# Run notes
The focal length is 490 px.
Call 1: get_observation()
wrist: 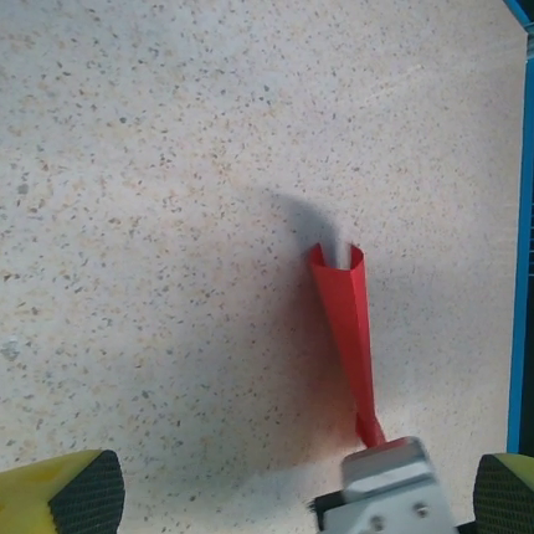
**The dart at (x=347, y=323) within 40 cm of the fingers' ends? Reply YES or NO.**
YES

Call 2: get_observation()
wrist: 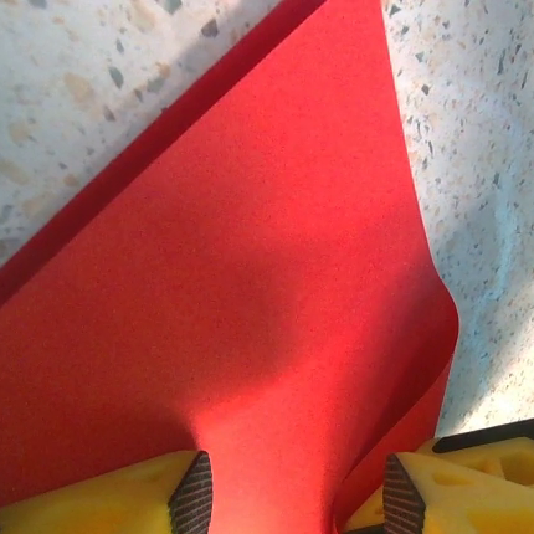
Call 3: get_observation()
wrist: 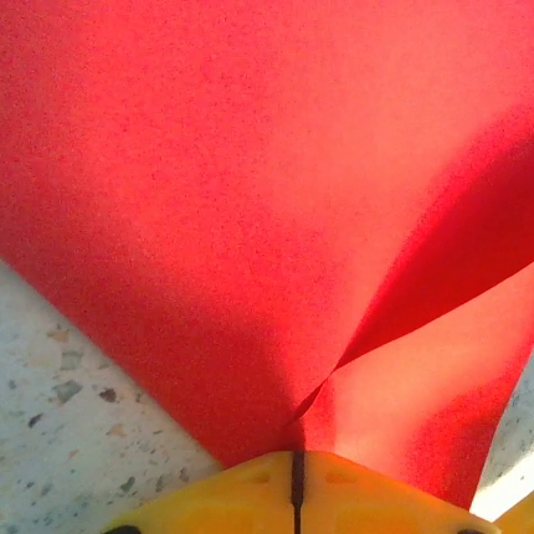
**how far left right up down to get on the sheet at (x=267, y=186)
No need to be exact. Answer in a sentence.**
0 cm to the left and 5 cm up should do it.

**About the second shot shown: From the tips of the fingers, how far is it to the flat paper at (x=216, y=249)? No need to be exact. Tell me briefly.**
About 5 cm.

